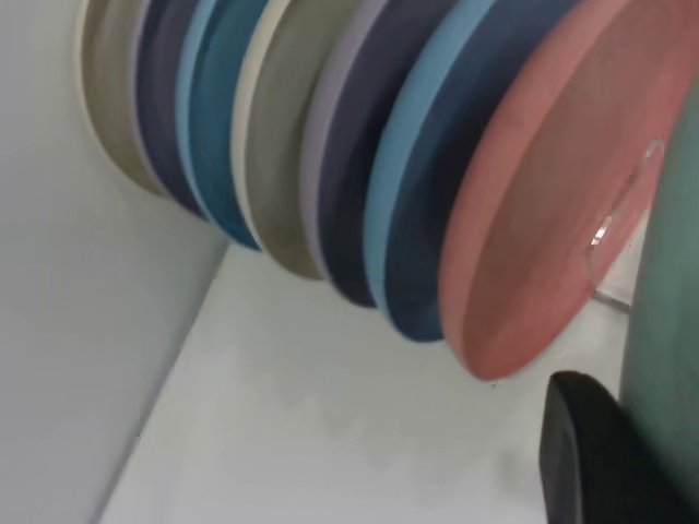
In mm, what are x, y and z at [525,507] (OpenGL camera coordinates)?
(101, -142, -402)

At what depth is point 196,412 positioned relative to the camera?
0.520m

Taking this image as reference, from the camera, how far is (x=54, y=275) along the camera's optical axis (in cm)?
45.1

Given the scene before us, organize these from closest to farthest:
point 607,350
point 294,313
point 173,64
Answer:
point 173,64
point 607,350
point 294,313

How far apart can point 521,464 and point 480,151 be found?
23.7 centimetres

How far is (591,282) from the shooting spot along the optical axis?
14.89 inches

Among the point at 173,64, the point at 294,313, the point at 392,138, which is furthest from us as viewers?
the point at 294,313

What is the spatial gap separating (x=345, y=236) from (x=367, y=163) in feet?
0.107

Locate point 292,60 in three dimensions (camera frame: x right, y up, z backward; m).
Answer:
(-0.027, 0.087, -0.277)

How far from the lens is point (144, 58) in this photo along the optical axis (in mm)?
315

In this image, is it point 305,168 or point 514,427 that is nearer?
point 305,168

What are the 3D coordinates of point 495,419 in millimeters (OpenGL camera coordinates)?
(86, -93, -415)

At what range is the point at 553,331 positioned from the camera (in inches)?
14.34

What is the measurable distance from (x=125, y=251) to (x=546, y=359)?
302mm

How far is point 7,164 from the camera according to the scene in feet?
1.280

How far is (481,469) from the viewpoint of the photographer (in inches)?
16.36

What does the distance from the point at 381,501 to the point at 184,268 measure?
237mm

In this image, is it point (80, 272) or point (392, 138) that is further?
point (80, 272)

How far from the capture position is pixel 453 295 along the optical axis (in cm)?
26.1

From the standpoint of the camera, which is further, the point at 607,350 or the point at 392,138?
the point at 607,350

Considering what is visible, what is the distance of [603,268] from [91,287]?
1.125 ft

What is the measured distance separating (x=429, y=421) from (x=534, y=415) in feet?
0.220

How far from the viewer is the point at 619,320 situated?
39.2 cm
